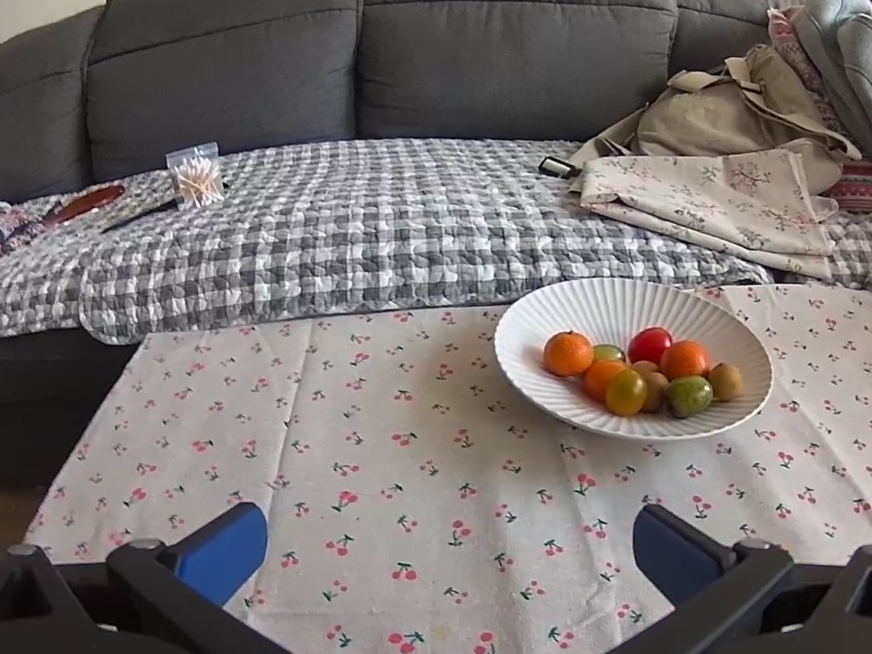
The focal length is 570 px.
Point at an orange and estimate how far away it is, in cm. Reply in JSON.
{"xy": [568, 353], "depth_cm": 39.4}
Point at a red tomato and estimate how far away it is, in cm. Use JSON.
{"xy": [648, 346], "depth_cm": 41.3}
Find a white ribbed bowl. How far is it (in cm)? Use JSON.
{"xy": [610, 312], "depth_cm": 47.2}
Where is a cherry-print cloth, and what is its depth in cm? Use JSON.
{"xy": [442, 521], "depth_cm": 33.3}
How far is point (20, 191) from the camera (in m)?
0.900
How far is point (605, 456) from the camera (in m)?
0.369
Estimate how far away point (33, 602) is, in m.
0.071
